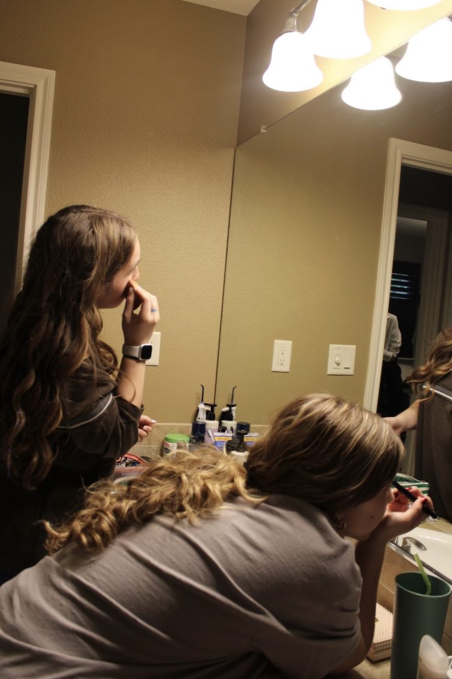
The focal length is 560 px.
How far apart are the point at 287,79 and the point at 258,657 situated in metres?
1.44

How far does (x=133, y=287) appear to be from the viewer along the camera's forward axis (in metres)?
1.25

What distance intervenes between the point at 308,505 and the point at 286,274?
932 millimetres

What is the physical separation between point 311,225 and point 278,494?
0.93m

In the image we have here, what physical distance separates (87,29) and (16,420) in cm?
144

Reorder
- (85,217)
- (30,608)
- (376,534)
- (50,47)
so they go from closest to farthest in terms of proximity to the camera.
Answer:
(30,608) < (376,534) < (85,217) < (50,47)

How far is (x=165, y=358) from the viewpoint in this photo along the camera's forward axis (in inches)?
78.7

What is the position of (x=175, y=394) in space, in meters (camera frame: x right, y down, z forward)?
(-0.18, 0.20, 2.02)

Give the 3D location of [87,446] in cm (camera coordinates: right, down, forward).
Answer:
(-26, 20, 104)

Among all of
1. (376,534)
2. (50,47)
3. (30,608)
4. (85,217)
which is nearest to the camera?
(30,608)

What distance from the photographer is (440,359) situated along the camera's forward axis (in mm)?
1028

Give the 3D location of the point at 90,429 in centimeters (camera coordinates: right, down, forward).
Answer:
(-25, 17, 104)

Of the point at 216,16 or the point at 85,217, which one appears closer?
the point at 85,217

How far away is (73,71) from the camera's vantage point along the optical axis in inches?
72.4

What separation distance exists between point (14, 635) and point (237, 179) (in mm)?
1650

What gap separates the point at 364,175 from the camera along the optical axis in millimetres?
1300

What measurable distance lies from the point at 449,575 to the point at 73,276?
87cm

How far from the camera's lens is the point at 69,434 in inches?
40.4

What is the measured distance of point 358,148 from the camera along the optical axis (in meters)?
1.33

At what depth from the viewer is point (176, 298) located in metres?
2.00

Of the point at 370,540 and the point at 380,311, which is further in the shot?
the point at 380,311

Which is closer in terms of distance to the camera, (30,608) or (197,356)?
(30,608)

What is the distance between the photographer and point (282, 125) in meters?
1.76
